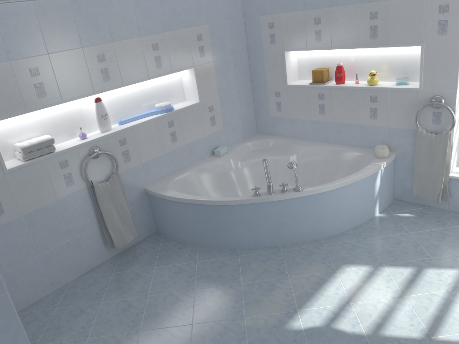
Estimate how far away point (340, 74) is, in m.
3.55
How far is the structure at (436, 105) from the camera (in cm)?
305.6
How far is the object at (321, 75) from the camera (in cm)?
373.8
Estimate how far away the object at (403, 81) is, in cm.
326.2
